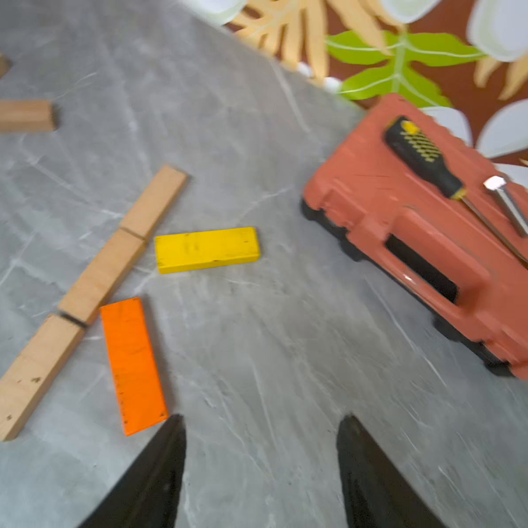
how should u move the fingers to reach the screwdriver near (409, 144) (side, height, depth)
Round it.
right by 0.14m, up by 0.06m and forward by 0.24m

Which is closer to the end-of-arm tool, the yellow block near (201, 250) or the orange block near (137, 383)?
the orange block

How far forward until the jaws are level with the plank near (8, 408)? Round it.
about 0.07m

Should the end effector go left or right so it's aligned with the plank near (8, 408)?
left

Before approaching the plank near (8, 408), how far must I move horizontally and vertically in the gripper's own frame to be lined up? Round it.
left by 0.16m and down by 0.08m

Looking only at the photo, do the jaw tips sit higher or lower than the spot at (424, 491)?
higher

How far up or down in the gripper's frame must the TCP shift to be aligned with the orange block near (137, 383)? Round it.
down by 0.08m

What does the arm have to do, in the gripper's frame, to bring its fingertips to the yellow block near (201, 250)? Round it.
left by 0.05m, down by 0.02m and forward by 0.18m

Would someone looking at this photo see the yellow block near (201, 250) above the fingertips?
yes

